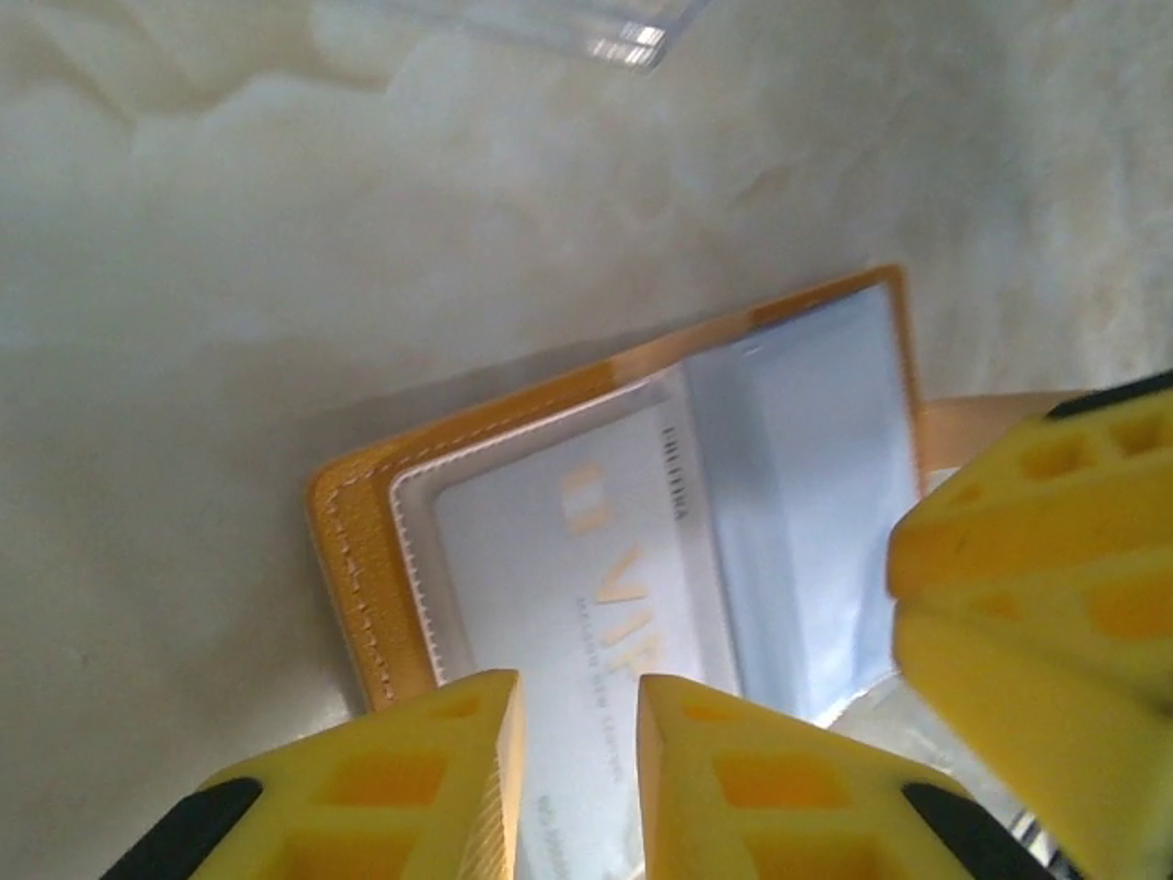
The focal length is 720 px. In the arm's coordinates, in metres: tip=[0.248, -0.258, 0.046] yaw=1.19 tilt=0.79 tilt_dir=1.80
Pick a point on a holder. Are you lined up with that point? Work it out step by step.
Holder: at (367, 550)
Going straight down, the gripper lands at: (480, 660)
Offset right in the image ≈ -0.017 m
Offset up in the image ≈ 0.019 m
Image right, in the arm's axes = (cos(yaw), sin(yaw)) = (cos(1.19), sin(1.19)) = (0.372, 0.928)
Image up, in the arm's axes = (-sin(yaw), cos(yaw)) = (-0.928, 0.372)
Move = offset right × image right + offset up × image up = -0.017 × (0.372, 0.928) + 0.019 × (-0.928, 0.372) = (-0.024, -0.009) m
Goal = tip + move = (0.248, -0.258) + (-0.024, -0.009) = (0.224, -0.267) m
Distance to move = √((-0.024)² + (-0.009)²) = 0.026 m
Lined up (within 0.02 m)? 0.026 ≥ 0.02, so no
